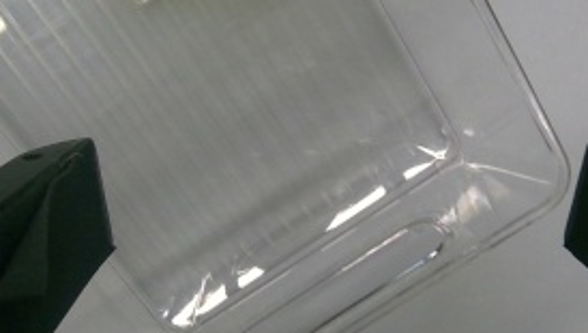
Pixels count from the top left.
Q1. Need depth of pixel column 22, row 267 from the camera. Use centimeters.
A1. It's 6.7 centimeters away.

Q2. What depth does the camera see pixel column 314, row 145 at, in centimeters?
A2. It's roughly 19.5 centimeters from the lens.

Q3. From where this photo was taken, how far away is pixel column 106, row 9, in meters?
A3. 0.181 meters, roughly.

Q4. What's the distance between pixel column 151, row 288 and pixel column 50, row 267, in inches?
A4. Around 5.4 inches, point to point.

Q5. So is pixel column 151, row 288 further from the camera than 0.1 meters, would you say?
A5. Yes.

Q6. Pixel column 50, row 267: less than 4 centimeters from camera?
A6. No.

